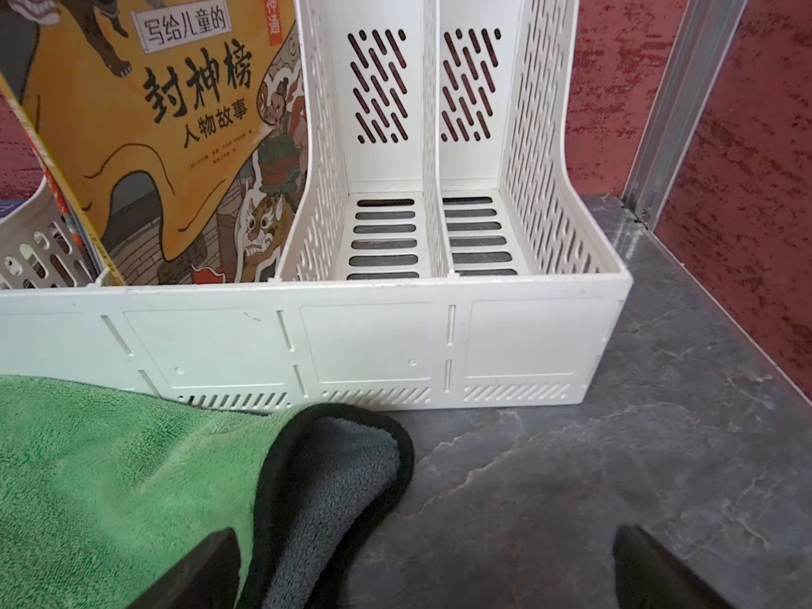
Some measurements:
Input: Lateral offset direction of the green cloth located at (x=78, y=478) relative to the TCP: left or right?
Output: left
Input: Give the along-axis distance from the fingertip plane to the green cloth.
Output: Looks like 7.2 centimetres.
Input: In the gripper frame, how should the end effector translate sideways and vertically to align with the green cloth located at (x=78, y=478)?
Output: Move 16.0 centimetres left and 5.3 centimetres down.
